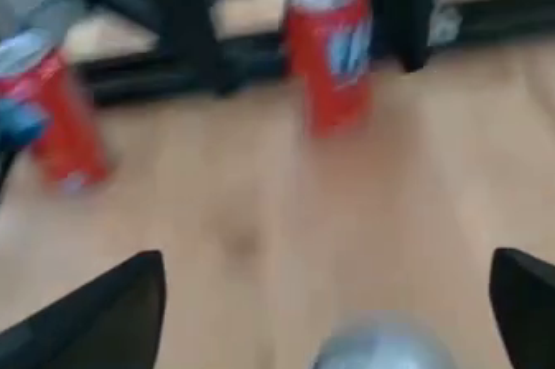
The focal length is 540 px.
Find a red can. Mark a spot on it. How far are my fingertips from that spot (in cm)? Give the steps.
Where the fingertips would meet: pixel (330, 277), depth ≈ 10.9 cm
Red can: pixel (23, 68), depth ≈ 36.4 cm
Forward = object depth − fingertip depth = 36.4 − 10.9 = 25.5 cm
Right of the fingertips ≈ -18.3 cm
Down from the fingertips ≈ -9.8 cm
Straight-line distance = √(forward² + right² + down²) = √(25.5² + (-18.3)² + (-9.8)²) = 32.9 cm
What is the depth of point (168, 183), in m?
0.434
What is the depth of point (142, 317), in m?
0.092
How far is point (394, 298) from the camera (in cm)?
33.3
